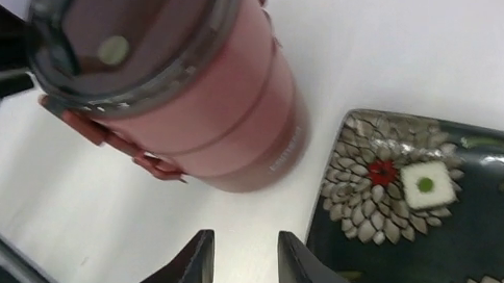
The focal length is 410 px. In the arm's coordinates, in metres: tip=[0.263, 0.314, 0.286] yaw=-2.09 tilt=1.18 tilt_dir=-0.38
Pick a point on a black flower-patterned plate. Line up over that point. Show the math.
Black flower-patterned plate: pixel (467, 247)
Going straight down, the gripper lands at: (341, 280)
Gap right in the image ≈ 0.115 m
Gap up in the image ≈ 0.025 m
Image right, in the arm's axes = (cos(yaw), sin(yaw)) = (cos(-2.09), sin(-2.09)) = (-0.496, -0.868)
Image up, in the arm's axes = (-sin(yaw), cos(yaw)) = (0.868, -0.496)
Move = gap right × image right + gap up × image up = 0.115 × (-0.496, -0.868) + 0.025 × (0.868, -0.496) = (-0.035, -0.112) m
Goal = tip + move = (0.263, 0.314) + (-0.035, -0.112) = (0.228, 0.202) m
Distance to move = √((-0.035)² + (-0.112)²) = 0.117 m
Already lined up (within 0.02 m)? 0.117 ≥ 0.02, so no
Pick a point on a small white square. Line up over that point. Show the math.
Small white square: pixel (427, 181)
Going straight down, the gripper lands at: (341, 280)
Gap right in the image ≈ 0.087 m
Gap up in the image ≈ 0.082 m
Image right, in the arm's axes = (cos(yaw), sin(yaw)) = (cos(-2.09), sin(-2.09)) = (-0.496, -0.868)
Image up, in the arm's axes = (-sin(yaw), cos(yaw)) = (0.868, -0.496)
Move = gap right × image right + gap up × image up = 0.087 × (-0.496, -0.868) + 0.082 × (0.868, -0.496) = (0.028, -0.116) m
Goal = tip + move = (0.263, 0.314) + (0.028, -0.116) = (0.291, 0.198) m
Distance to move = √(0.028² + (-0.116)²) = 0.119 m
Already lined up (within 0.02 m)? 0.119 ≥ 0.02, so no
